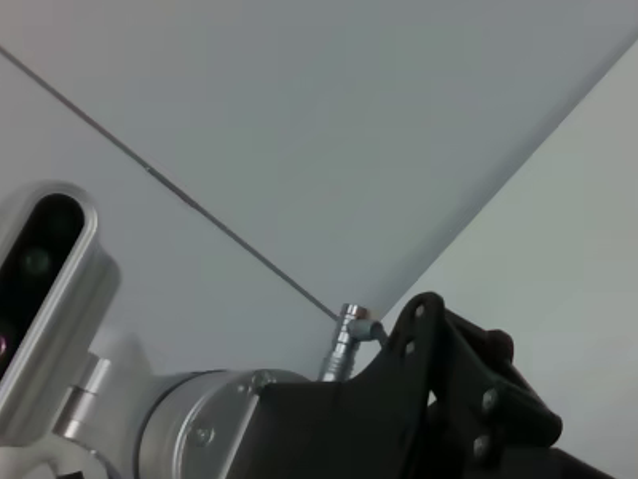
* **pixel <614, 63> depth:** 74.6 centimetres
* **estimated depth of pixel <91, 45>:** 65.4 centimetres
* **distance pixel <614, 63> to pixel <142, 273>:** 39.7 centimetres
